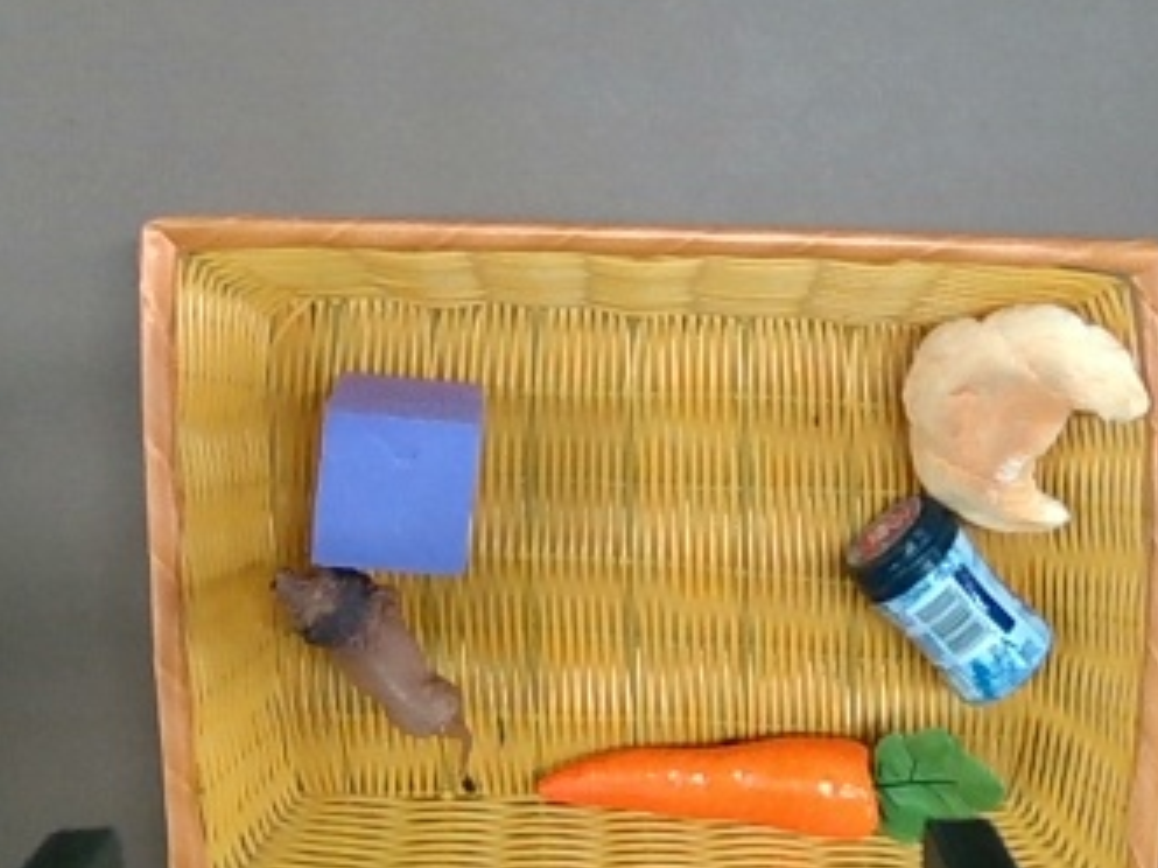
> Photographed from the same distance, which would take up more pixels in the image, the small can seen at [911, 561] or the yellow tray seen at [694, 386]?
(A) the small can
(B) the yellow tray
B
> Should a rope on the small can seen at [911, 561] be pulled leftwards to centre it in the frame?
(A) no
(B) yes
B
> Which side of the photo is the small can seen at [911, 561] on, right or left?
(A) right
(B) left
A
